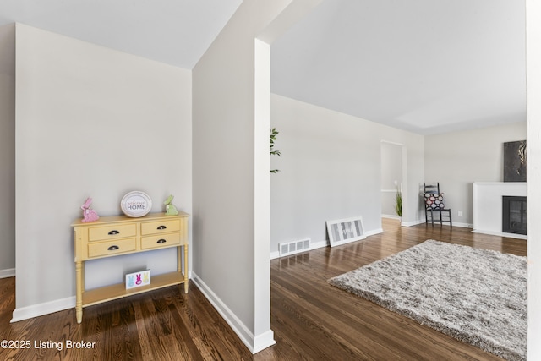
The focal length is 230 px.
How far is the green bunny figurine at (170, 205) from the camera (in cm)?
240.2
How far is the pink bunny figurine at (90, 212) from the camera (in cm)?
203.9
